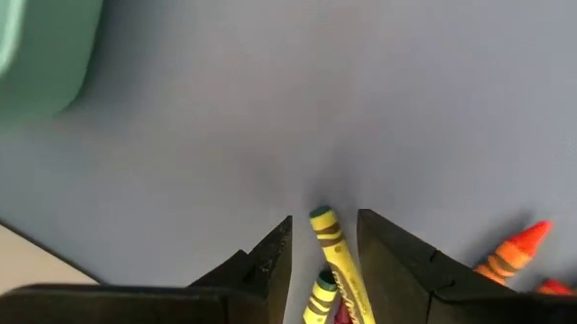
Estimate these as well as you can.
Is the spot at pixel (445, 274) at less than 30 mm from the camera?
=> Nope
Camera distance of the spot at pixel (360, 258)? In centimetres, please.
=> 9.7 cm
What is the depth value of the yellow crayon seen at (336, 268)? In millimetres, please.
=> 114 mm
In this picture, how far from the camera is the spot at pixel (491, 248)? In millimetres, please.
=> 113 mm
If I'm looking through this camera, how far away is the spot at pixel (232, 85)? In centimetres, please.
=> 10.8 cm
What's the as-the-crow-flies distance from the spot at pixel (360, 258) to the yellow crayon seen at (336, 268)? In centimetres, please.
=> 2.0 cm
